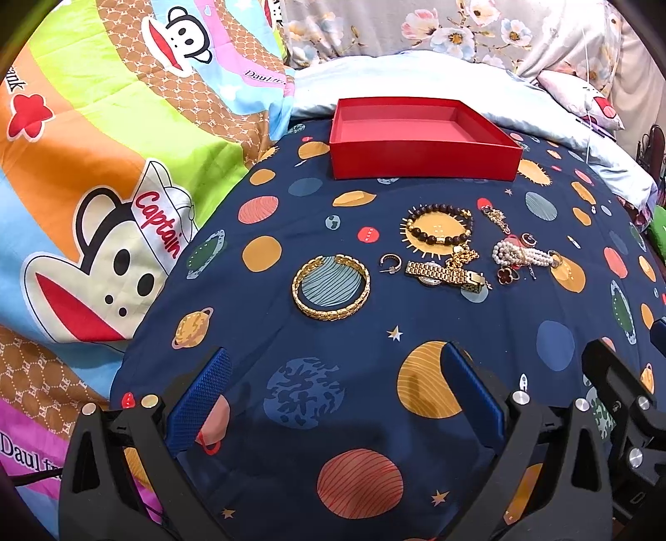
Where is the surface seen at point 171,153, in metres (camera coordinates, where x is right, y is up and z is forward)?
(-0.185, 0.134, 0.228)

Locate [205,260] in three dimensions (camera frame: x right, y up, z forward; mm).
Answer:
(-126, 10, 230)

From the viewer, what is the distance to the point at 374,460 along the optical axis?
4.50 inches

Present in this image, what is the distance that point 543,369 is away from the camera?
127 millimetres

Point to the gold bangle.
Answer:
[331, 286]

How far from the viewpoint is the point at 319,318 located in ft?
0.591

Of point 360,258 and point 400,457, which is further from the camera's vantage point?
point 360,258

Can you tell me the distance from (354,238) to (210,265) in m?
0.137

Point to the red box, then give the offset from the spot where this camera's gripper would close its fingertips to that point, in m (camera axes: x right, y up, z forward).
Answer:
[421,160], offset (0.099, 0.160, 0.128)

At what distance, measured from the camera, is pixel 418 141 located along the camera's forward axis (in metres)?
0.241

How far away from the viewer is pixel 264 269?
21.5cm

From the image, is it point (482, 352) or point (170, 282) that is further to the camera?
point (170, 282)

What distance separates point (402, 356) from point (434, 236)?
0.113 meters

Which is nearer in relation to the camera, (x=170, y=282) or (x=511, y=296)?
(x=511, y=296)

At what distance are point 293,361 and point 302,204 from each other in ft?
0.557

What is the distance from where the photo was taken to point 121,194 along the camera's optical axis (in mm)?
187

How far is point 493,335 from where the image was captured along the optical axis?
0.153m

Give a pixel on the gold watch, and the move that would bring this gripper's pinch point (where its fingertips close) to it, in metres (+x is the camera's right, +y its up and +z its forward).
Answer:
[446,272], offset (0.088, 0.033, 0.057)

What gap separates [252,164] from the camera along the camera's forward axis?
1.212 feet

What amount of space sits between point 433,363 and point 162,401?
0.148 meters
